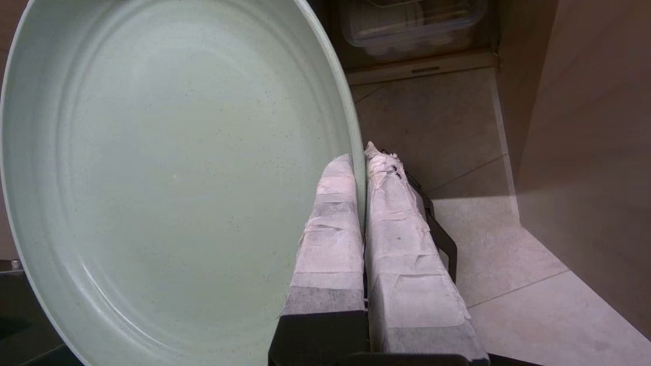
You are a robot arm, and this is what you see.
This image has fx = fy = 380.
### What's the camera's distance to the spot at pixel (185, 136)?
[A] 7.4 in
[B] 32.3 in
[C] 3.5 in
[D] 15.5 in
A

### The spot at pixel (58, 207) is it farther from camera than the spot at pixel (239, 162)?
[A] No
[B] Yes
B

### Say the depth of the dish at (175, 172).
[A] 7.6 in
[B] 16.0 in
A

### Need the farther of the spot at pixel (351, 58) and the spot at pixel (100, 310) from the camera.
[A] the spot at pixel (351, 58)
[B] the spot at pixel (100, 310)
A

